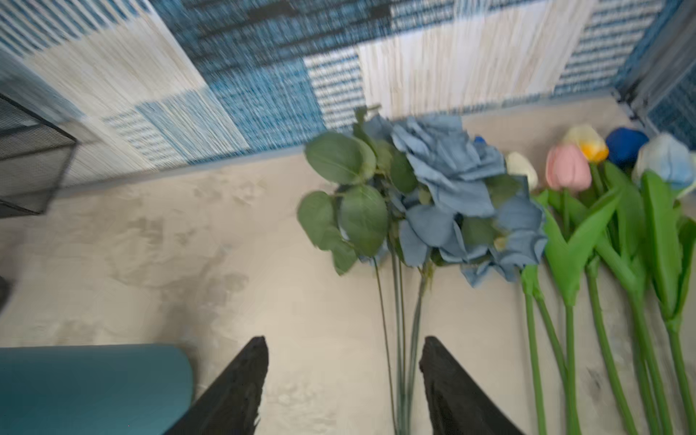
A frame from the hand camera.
(1) how much up/down does the arm need to go, in the gripper's own frame, to face the tulips seen at (569, 169) straight on
Solution: up 1.8 centimetres
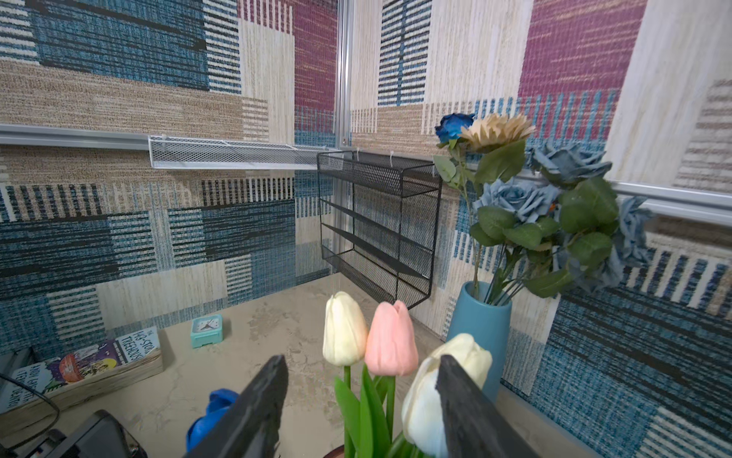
(2) how much up/down does the arm need to go, in the gripper's own frame, to face the white tulip seen at (419, 400) straight on
Solution: down 4.9 centimetres
